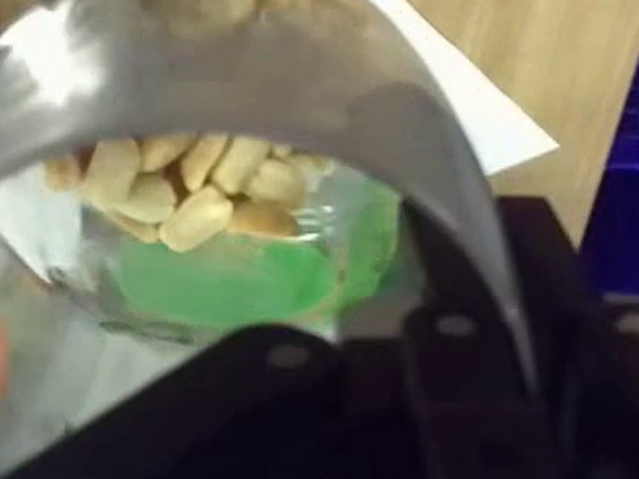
The range from the camera to the spot at (469, 269) is 14.3 cm.
Measured from the camera, the closer of the spot at (180, 473) and the spot at (510, 112) is the spot at (180, 473).
The spot at (387, 458) is at a depth of 12.6 cm.
